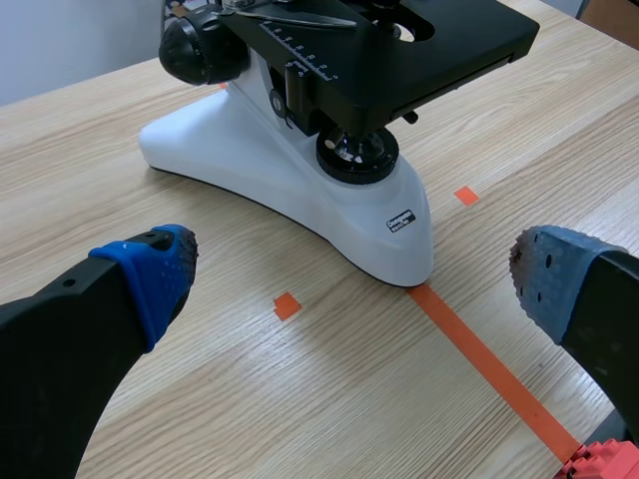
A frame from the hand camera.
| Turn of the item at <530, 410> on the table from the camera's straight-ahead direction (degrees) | 39° |
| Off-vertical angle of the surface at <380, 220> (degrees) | 70° |
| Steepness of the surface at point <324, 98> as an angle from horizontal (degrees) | 90° |
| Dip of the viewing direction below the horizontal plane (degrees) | 55° |
